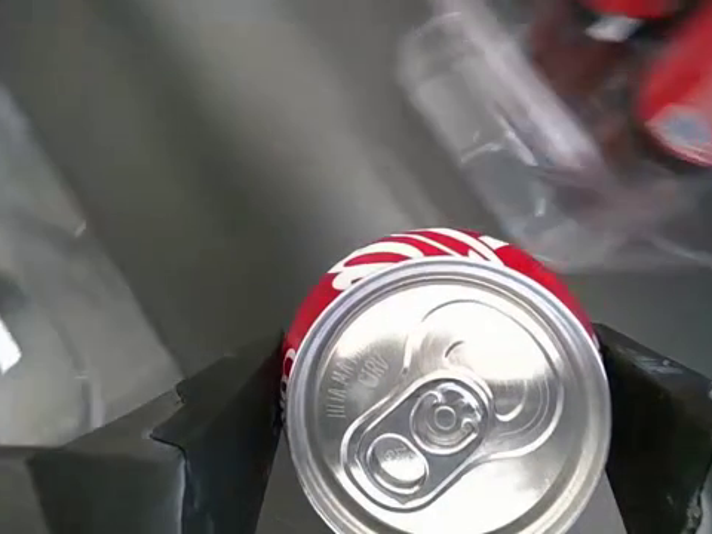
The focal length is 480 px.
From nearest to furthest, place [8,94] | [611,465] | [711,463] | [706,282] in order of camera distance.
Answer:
[711,463]
[611,465]
[706,282]
[8,94]

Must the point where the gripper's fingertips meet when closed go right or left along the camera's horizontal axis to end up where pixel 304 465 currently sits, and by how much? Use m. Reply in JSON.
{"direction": "left", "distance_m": 0.023}

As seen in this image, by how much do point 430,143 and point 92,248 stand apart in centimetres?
17.2

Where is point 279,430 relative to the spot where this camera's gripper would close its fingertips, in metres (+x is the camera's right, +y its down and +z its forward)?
(-0.031, 0.014, -0.010)

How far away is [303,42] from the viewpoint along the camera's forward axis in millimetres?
253

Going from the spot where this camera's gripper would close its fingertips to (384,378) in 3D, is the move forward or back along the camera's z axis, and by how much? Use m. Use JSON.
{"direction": "back", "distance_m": 0.036}

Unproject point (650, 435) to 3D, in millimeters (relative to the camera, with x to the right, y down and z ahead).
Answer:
(45, 26, 72)

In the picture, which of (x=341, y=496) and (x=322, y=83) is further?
(x=322, y=83)

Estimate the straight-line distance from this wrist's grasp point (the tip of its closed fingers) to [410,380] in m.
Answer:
0.037

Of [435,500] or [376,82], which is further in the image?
[376,82]

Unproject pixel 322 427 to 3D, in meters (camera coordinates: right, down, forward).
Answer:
(-0.005, 0.024, 0.072)

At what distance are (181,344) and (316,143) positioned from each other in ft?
0.382

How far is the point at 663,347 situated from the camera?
21.9 cm

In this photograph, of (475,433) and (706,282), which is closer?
(475,433)

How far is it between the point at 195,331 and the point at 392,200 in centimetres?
11.2

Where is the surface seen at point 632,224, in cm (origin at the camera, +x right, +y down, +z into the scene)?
(13.5, -2.1, 22.9)

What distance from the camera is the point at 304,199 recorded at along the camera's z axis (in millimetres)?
237

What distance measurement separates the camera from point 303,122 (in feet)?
0.802

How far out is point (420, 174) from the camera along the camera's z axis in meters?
0.237

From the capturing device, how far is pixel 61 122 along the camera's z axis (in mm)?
248

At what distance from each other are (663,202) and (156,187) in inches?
9.82

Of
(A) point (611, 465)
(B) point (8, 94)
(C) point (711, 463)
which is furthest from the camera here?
(B) point (8, 94)

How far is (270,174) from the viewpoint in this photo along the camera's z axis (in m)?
0.240

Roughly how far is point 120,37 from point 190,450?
10.31 inches

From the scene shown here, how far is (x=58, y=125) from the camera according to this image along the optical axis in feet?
0.814

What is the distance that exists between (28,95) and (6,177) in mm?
44

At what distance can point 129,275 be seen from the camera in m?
0.233
